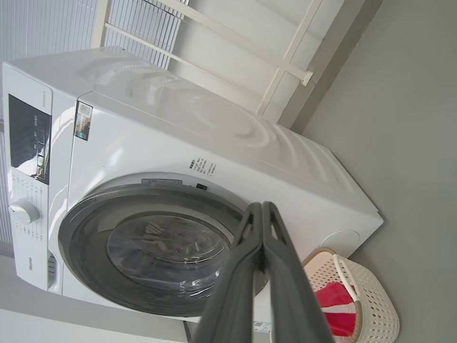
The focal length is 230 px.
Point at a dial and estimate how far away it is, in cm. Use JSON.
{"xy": [23, 210], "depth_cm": 47.8}
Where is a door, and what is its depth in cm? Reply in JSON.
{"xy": [87, 247], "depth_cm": 51.9}
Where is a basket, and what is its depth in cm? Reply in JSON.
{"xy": [379, 310], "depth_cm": 45.5}
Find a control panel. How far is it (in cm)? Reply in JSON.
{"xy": [29, 137], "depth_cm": 40.9}
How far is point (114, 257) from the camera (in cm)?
58.8
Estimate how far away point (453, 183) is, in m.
0.48
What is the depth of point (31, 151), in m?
0.42
